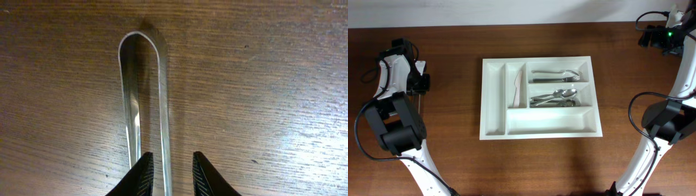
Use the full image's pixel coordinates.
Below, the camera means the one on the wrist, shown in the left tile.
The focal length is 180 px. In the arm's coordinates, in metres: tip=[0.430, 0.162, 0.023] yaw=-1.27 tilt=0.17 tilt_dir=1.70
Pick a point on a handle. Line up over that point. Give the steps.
Handle: pixel (133, 103)
Where the gripper would land: (181, 128)
Offset right in the picture ≈ -0.032 m
Offset up in the picture ≈ 0.017 m
Picture right, in the arm's axes = (cos(yaw), sin(yaw)) = (cos(-1.27), sin(-1.27)) = (0.296, -0.955)
Picture up, in the arm's axes = (-sin(yaw), cos(yaw)) = (0.955, 0.296)
Move = offset right × picture right + offset up × picture up = -0.032 × (0.296, -0.955) + 0.017 × (0.955, 0.296) = (0.007, 0.036) m
New position = tip + move = (0.430, 0.162) + (0.007, 0.036) = (0.437, 0.198) m
Length of the move = √(0.007² + 0.036²) = 0.037 m
Already lined up (within 0.02 m)? 0.037 ≥ 0.02, so no
